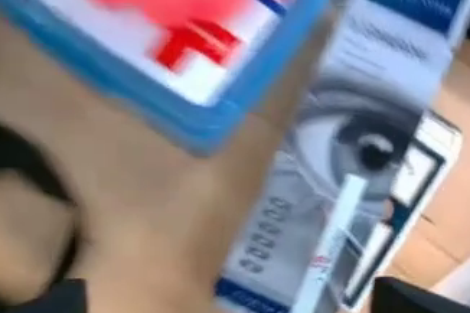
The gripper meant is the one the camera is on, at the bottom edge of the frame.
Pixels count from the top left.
Relative to the end effector, the small grey-and-white eye-picture carton near [310, 150] falls on the right.
Compared with the jaws, the red-and-blue packet near [191, 25] is off to the left.
In the tool frame, the up-or-down offset from the tool line to the small grey-and-white eye-picture carton near [310, 150] is 1.4 cm up.
The remaining forward travel before the fingers are even with the small grey-and-white eye-picture carton near [310, 150] is 10.1 cm.
